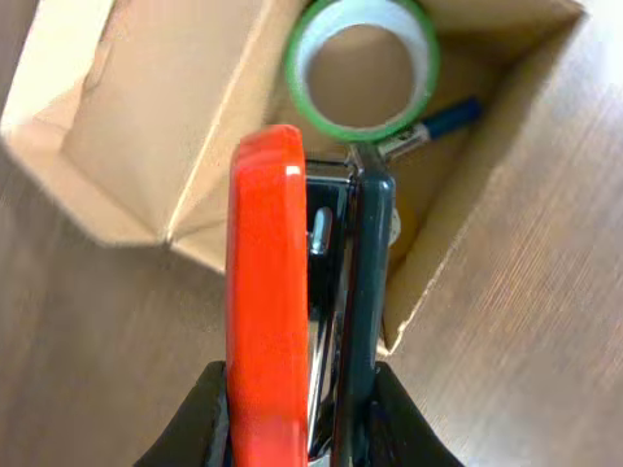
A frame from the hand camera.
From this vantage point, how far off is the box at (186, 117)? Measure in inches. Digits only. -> 9.2
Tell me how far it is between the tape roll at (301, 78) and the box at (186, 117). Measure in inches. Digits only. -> 3.4
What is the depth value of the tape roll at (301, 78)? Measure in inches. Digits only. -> 11.0
